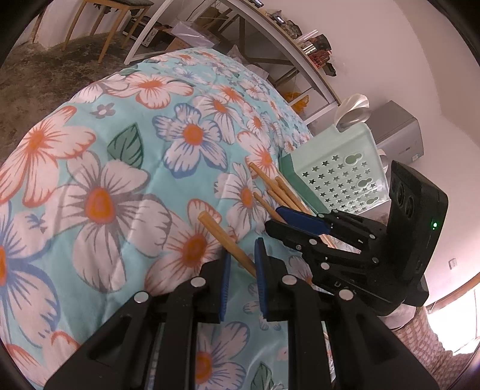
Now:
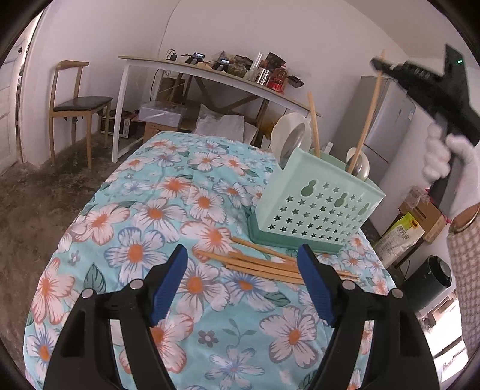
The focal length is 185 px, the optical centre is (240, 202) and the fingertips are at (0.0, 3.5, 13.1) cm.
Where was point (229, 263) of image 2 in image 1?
[272, 188]
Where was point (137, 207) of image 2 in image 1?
[201, 91]
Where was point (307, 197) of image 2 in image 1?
[347, 165]
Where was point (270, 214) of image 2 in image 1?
[313, 161]
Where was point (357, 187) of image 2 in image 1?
[379, 179]
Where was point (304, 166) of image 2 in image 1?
[363, 139]
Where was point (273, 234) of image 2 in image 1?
[302, 181]
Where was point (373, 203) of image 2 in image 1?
[379, 199]
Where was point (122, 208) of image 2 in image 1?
[184, 83]
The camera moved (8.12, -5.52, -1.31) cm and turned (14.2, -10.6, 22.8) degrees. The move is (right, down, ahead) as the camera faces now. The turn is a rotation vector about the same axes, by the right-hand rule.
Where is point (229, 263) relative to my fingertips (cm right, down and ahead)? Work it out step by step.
In image 1: (272, 188)
Lens distortion: small
Corrected for the turn = (272, 188) rotated by (-14.2, 10.6, -22.8) degrees = (309, 214)
Parallax in x = 309 - 229 = 80 px
Pixels from centre = 309 - 240 = 69 px
Depth = (focal length * move right - pixels from centre * move ahead) / parallax = (185 * 8.12 - 69 * (-1.31)) / 80 = (1502.2 - (-90.39)) / 80 = 1592.59 / 80 = 19.9 cm
Right of the camera ≈ -1.2 cm
Down from the camera ≈ 6.8 cm
Offset = (right, down, depth) - fingertips = (-1.2, 6.8, 19.9) - (0.0, 3.5, 13.1) = (-1.2, 3.3, 6.8) cm
Would the fingertips close on that exact spot? no
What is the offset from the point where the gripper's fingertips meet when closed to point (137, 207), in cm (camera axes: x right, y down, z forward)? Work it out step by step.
In image 1: (201, 91)
Lens distortion: noticeable, but triangulation still works here
Corrected for the turn = (201, 91) rotated by (-14.2, 10.6, -22.8) degrees = (211, 162)
Parallax in x = 211 - 137 = 74 px
Pixels from centre = 211 - 240 = -29 px
Depth = (focal length * move right - pixels from centre * move ahead) / parallax = (185 * 8.12 - (-29) * (-1.31)) / 74 = (1502.2 - 37.99) / 74 = 1464.21 / 74 = 19.8 cm
Right of the camera ≈ -12.3 cm
Down from the camera ≈ 0.6 cm
Offset = (right, down, depth) - fingertips = (-12.3, 0.6, 19.8) - (0.0, 3.5, 13.1) = (-12.3, -2.9, 6.7) cm
Would the fingertips close on that exact spot? no
